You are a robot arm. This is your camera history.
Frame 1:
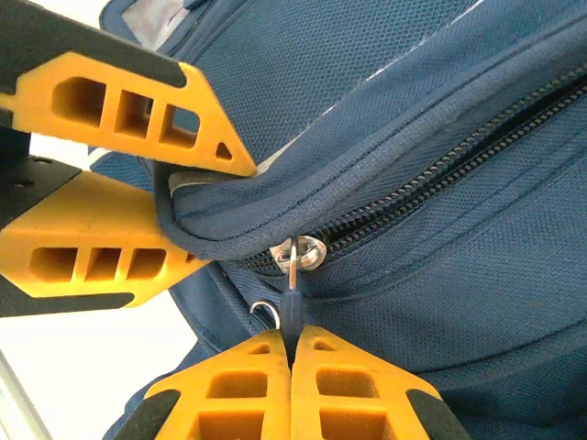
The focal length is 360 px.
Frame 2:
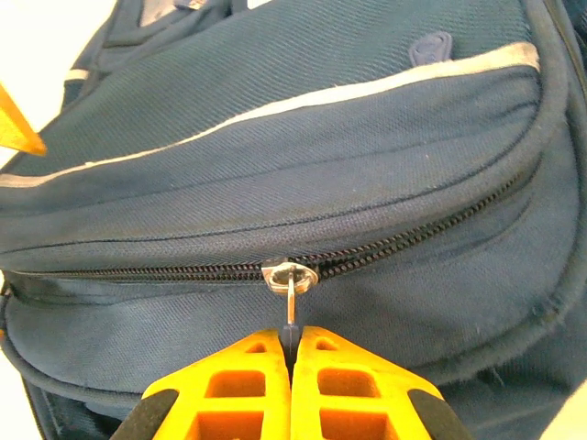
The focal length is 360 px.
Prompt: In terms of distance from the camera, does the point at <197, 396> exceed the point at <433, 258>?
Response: Nope.

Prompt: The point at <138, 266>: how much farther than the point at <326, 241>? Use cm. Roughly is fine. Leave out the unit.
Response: 2

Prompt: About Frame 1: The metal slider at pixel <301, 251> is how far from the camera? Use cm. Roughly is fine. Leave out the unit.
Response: 11

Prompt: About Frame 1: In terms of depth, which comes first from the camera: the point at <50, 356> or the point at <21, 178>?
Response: point at <21, 178>

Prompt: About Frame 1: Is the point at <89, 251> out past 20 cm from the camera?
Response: Nope.

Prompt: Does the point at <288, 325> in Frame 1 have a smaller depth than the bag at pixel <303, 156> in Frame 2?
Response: Yep.

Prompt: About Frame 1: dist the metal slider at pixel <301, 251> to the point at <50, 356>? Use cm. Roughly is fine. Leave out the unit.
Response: 28

